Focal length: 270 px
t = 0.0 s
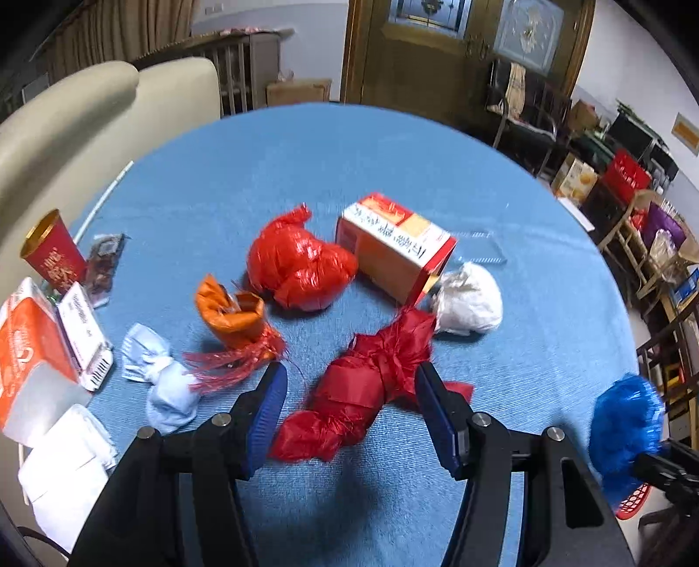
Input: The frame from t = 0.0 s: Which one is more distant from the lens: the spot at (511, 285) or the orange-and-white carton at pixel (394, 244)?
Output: the spot at (511, 285)
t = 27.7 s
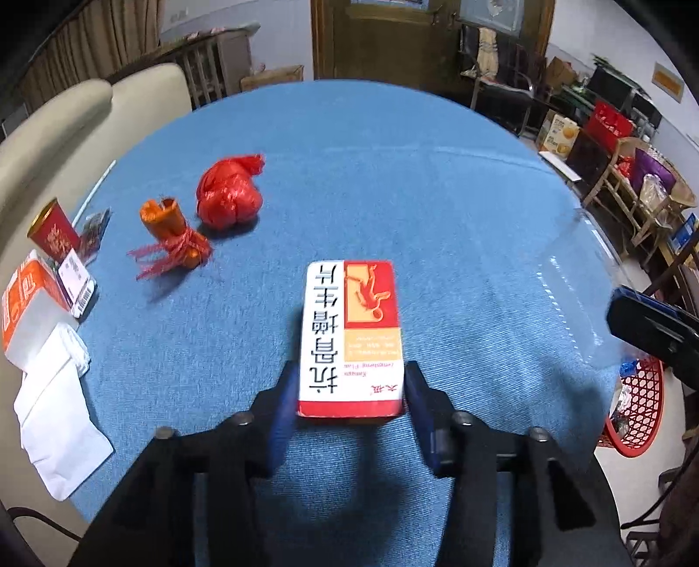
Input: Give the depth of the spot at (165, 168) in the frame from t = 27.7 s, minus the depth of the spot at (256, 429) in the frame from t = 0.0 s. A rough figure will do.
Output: 22 centimetres
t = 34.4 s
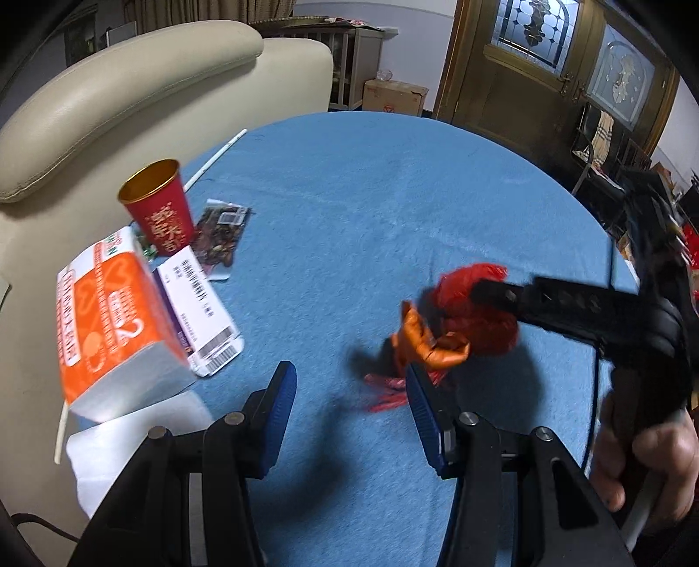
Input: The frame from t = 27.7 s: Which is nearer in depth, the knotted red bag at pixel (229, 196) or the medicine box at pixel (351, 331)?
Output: the medicine box
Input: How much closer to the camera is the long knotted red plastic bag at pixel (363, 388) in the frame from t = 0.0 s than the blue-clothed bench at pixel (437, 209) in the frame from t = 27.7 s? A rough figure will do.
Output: 10 centimetres
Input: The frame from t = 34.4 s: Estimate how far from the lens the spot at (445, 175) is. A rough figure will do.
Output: 35 centimetres
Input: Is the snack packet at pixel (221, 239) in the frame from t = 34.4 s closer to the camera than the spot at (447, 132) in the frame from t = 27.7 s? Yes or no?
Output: yes
